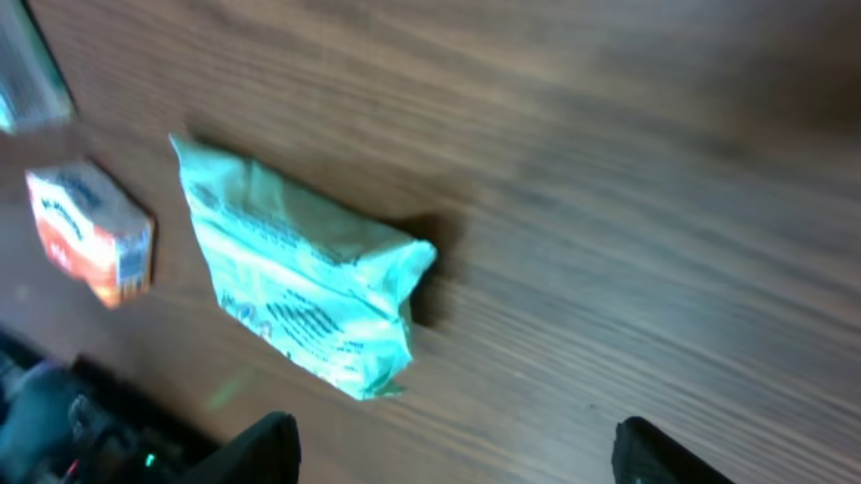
Operator: left or right of the gripper, the packet located at (316, 270)?
Robot: left
Operator: How far do you have to raise or lower the gripper, in its own frame, to point straight at the packet located at (316, 270)? I need it in m.
Robot: up: 0.004m
Operator: How far to go forward till I'm level with the packet located at (316, 270)? I need it in m.
Robot: 0.070m
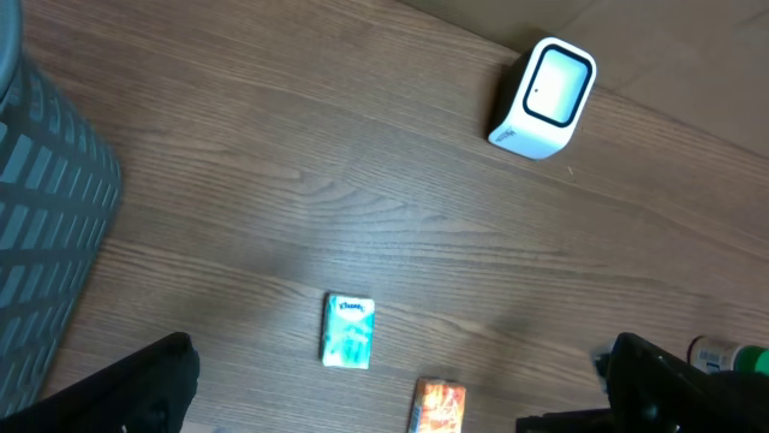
Operator: left or right of the gripper, the grey ribbed bin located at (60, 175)?
Robot: left
Operator: How far to go forward till I'm level with the grey ribbed bin? I need it in m.
Robot: 0.165m
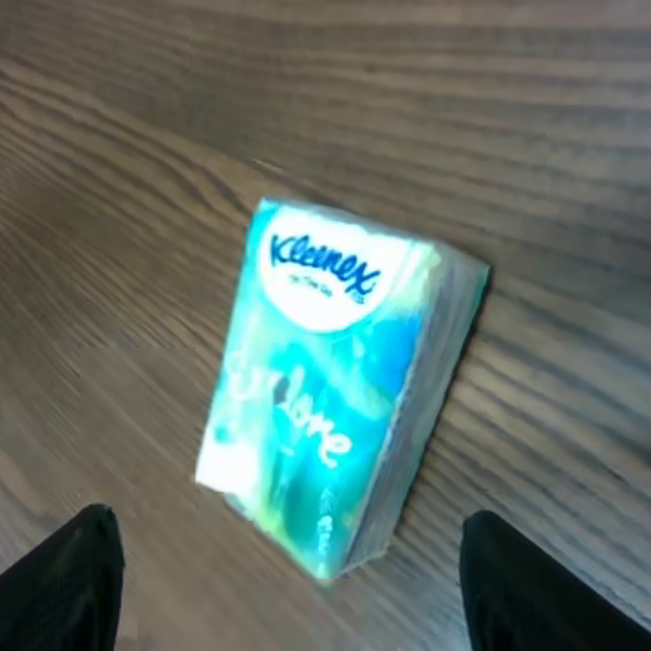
Operator: left or right of the gripper, the teal Kleenex pack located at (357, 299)?
Robot: right
Operator: How far to go forward till I'm level with the teal Kleenex pack? I need it in m.
Robot: 0.040m
